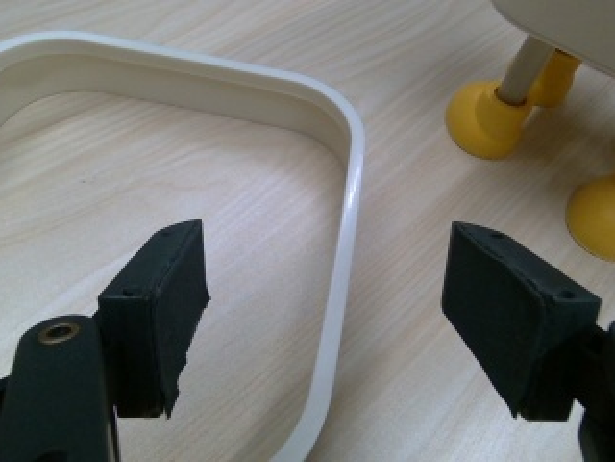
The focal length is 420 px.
The estimated depth of the spot at pixel 233,99 from the camera is 202 mm.
In the real scene, the spot at pixel 266,25 and the spot at pixel 485,137 are separated by 153 mm, point to point.
The distance between the lens and the spot at pixel 158,37 is 248 mm.
In camera coordinates, the spot at pixel 266,25 has a depth of 266 mm.
The vector from the spot at pixel 579,364 to the spot at pixel 164,52 has a length of 191 mm.
Taking depth into account, the spot at pixel 54,260 and the spot at pixel 158,37 are 157 mm apart.
